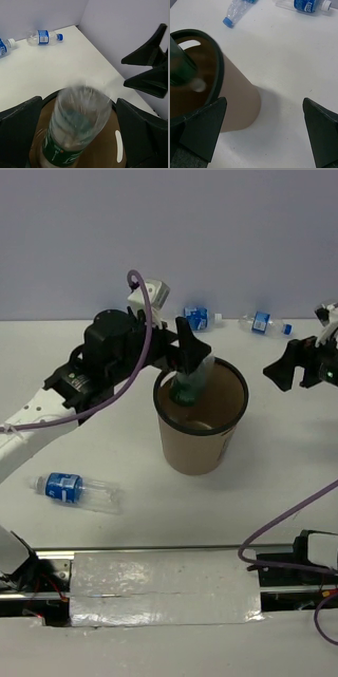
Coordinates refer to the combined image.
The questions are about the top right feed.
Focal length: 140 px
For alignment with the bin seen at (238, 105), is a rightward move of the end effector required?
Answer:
no
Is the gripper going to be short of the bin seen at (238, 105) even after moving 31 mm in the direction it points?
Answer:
yes
